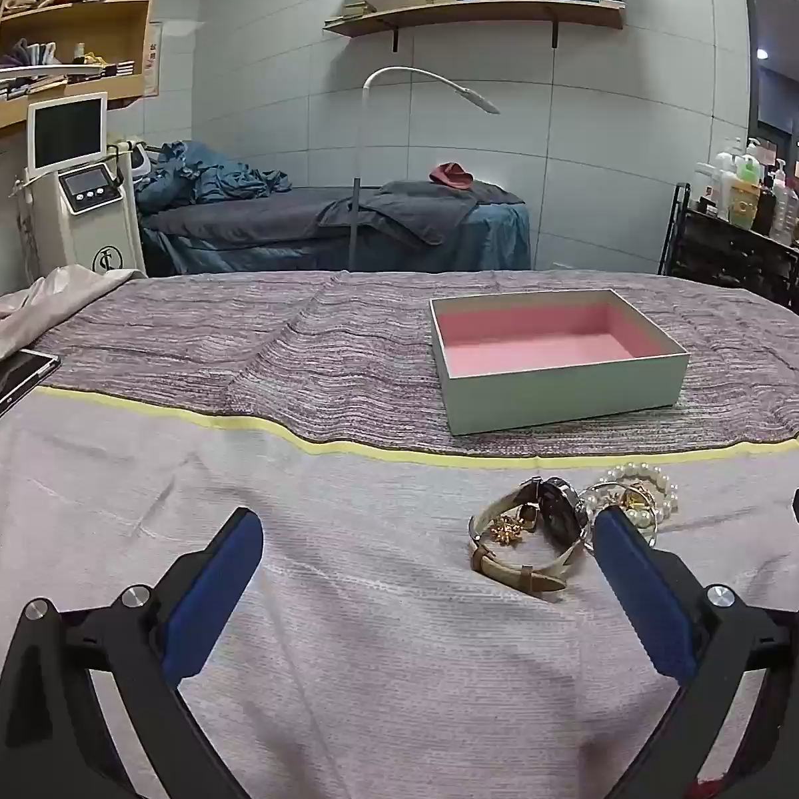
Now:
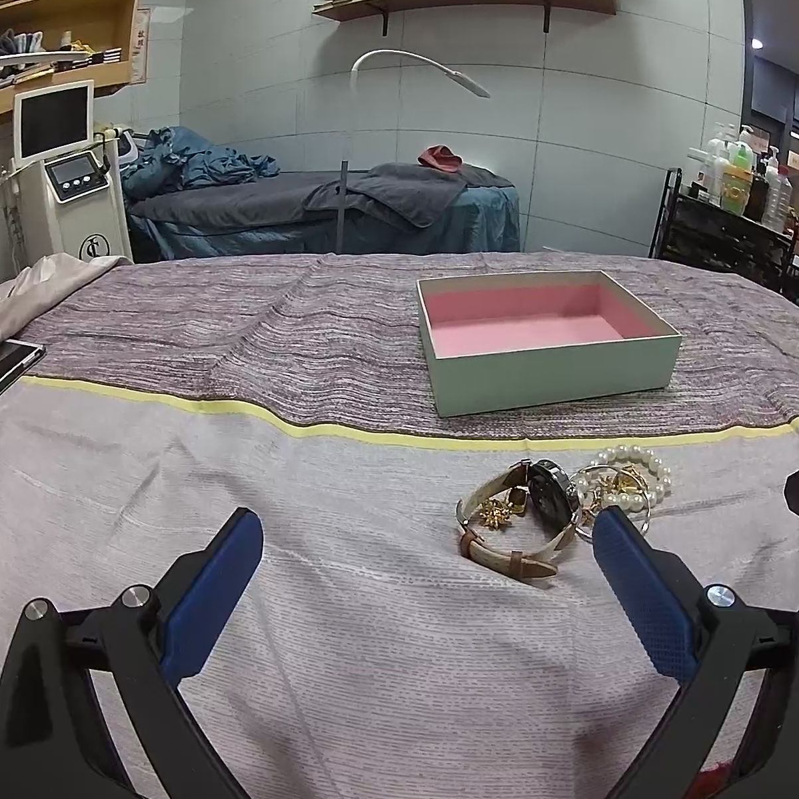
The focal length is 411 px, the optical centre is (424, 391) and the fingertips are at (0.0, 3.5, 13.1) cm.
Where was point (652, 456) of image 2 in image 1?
[660, 473]
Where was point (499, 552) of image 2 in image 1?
[509, 567]
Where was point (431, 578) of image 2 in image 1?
[443, 591]
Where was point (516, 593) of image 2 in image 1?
[525, 606]
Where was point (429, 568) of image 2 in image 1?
[442, 582]
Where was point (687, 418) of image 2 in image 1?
[694, 435]
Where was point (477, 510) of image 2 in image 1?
[488, 526]
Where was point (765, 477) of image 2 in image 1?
[770, 493]
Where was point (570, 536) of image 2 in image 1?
[579, 552]
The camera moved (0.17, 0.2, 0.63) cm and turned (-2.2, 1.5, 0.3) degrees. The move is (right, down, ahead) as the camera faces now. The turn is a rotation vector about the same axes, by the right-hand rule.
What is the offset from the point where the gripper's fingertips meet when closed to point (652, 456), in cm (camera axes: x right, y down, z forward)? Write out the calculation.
Match in image 1: (660, 473)
Lens distortion: too large to triangulate
Depth ≈ 23.0 cm
Right of the camera ≈ 14.5 cm
Down from the camera ≈ 4.1 cm
Offset = (right, down, depth) − fingertips = (14.5, 4.1, 23.0) − (0.0, 3.5, 13.1) = (14.5, 0.6, 9.9) cm
Between the fingers? no
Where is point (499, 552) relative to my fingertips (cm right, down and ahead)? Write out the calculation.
Match in image 1: (509, 567)
Lens distortion: too large to triangulate
Depth ≈ 17.5 cm
Right of the camera ≈ 3.4 cm
Down from the camera ≈ 7.4 cm
Offset = (right, down, depth) − fingertips = (3.4, 7.4, 17.5) − (0.0, 3.5, 13.1) = (3.4, 3.9, 4.4) cm
Between the fingers? no
